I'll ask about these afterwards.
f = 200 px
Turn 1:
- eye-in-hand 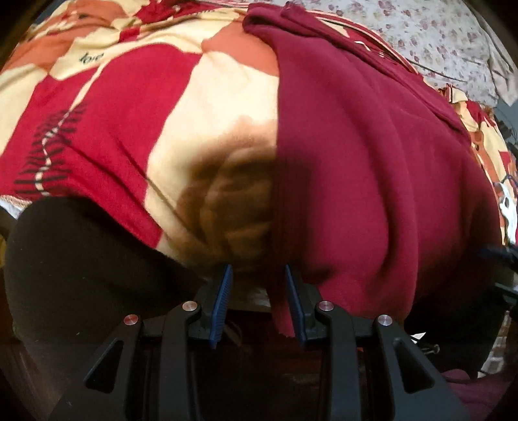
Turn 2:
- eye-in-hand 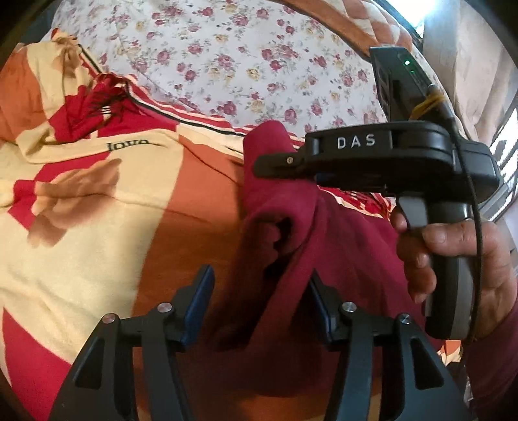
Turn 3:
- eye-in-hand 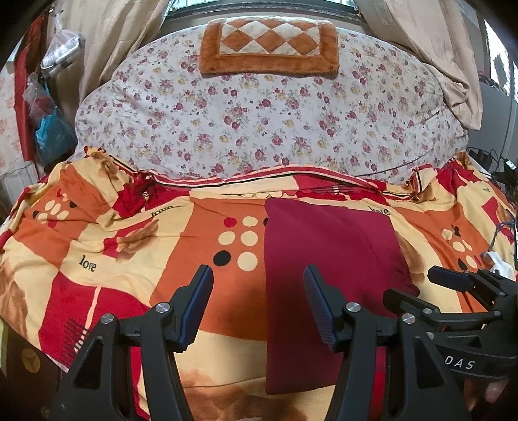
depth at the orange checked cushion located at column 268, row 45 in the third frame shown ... 40 centimeters.
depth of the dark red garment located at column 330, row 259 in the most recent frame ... 22 centimeters.
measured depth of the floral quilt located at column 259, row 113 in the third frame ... 48 centimeters.
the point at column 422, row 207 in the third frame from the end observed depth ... 13 centimeters.
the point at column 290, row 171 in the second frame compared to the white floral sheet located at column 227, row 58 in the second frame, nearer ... The point at column 290, row 171 in the second frame.
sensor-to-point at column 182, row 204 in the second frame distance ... 17 centimeters.
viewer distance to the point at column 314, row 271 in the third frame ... 11 centimeters.
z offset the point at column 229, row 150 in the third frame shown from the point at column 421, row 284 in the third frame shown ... 26 centimeters.
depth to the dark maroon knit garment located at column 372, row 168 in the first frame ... 12 centimeters.
